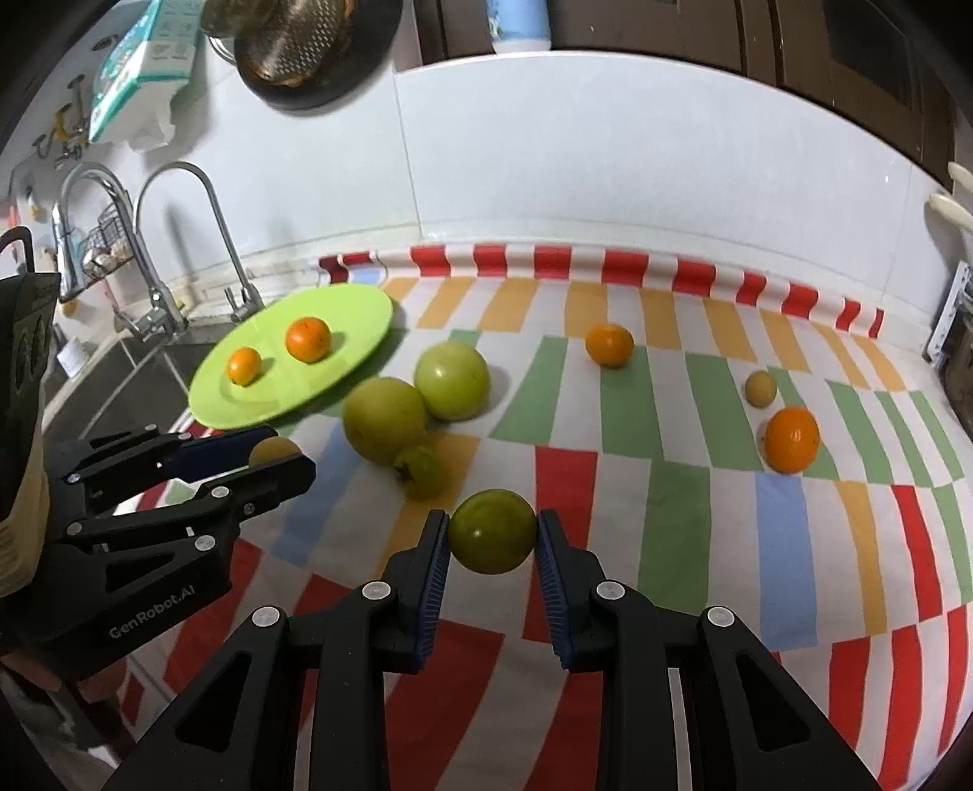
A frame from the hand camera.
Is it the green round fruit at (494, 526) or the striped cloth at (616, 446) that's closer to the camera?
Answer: the green round fruit
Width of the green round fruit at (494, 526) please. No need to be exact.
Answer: 1 inch
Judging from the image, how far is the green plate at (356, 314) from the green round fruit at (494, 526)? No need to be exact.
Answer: 12 inches
